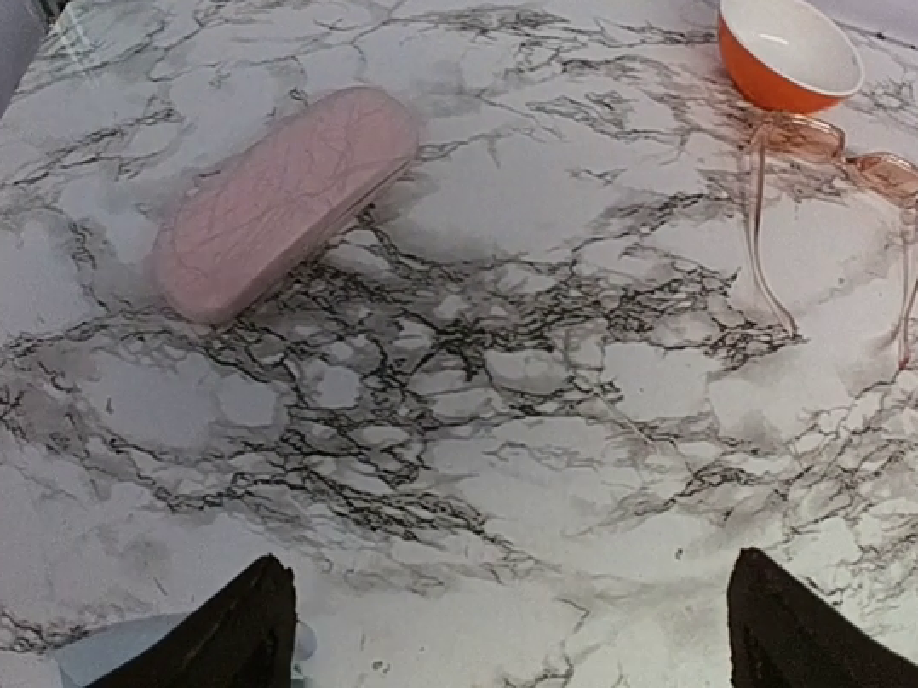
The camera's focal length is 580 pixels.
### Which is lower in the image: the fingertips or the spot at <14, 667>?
The spot at <14, 667>

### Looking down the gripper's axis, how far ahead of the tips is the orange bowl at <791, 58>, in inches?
Approximately 14.1 inches

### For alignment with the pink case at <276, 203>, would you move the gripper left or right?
Left

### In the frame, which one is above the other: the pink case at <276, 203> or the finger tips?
The pink case at <276, 203>

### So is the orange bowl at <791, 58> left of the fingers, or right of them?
Right

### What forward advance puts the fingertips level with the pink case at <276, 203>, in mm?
Approximately 188 millimetres

